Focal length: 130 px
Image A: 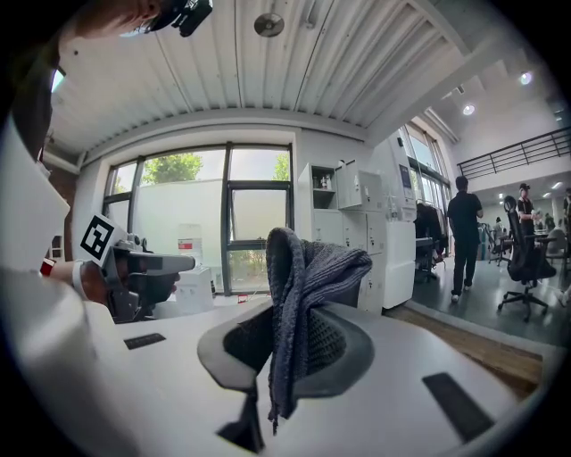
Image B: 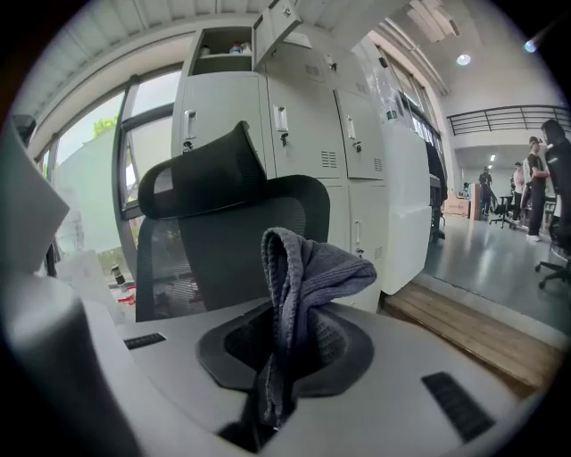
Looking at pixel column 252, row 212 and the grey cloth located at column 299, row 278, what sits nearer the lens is the grey cloth located at column 299, row 278.
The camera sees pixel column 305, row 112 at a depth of 0.41 m.
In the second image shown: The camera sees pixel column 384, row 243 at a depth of 0.66 m.
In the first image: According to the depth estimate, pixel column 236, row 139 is 1.78 m from the camera.
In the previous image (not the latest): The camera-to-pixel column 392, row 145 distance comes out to 2.15 m.
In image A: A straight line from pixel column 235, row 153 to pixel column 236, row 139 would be 0.22 m long.
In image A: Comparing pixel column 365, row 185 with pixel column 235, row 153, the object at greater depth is pixel column 235, row 153.
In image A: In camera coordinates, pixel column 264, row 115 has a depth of 1.54 m.
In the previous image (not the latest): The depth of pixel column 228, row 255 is 1.77 m.
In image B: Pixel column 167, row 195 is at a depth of 0.26 m.
